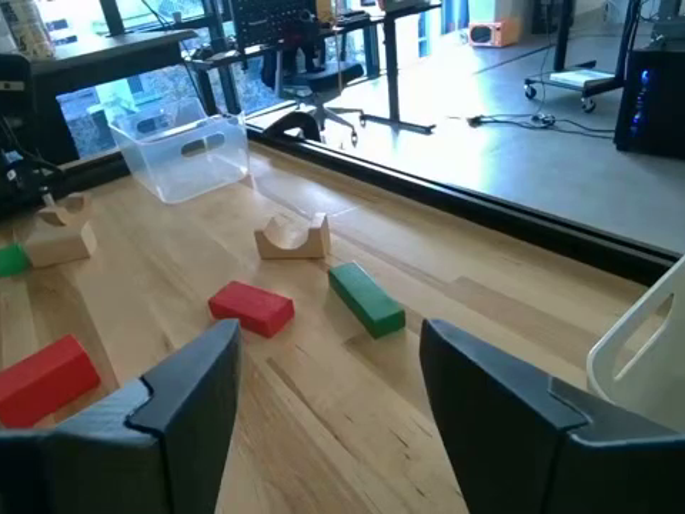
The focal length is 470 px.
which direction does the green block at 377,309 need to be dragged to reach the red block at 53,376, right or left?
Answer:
left
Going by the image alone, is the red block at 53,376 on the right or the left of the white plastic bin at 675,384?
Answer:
left
